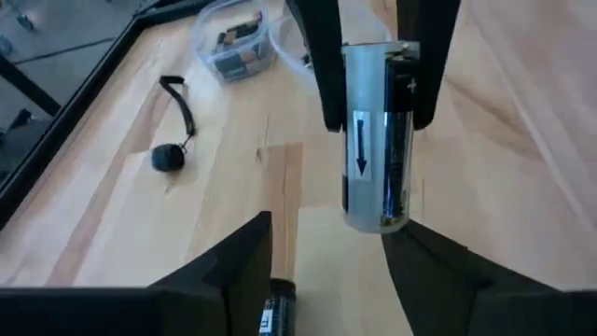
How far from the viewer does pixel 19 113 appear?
1.995 m

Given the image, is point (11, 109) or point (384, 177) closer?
point (384, 177)

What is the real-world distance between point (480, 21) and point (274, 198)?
11.73 inches

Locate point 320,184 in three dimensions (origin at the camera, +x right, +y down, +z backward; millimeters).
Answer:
(16, 11, -254)

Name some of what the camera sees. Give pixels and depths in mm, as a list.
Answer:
- small dark cylinder (275, 313): 181 mm
- silver-and-black battery (375, 140): 75 mm

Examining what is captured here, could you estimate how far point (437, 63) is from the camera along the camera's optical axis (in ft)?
0.261

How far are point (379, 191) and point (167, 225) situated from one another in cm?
24.1

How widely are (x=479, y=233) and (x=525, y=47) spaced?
8.28 inches

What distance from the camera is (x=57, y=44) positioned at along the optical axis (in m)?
2.809

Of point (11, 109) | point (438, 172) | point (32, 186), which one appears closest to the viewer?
point (438, 172)

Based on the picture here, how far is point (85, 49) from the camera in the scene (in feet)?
8.505

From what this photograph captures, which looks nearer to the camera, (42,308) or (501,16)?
(42,308)

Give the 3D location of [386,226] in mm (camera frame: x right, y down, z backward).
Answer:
(23, 15, -81)

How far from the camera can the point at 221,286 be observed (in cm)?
5.8

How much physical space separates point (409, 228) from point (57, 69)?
325.0 cm

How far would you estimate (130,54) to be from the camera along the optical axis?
1.717ft

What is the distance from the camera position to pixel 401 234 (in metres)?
0.086

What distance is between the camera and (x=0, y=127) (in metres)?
1.949
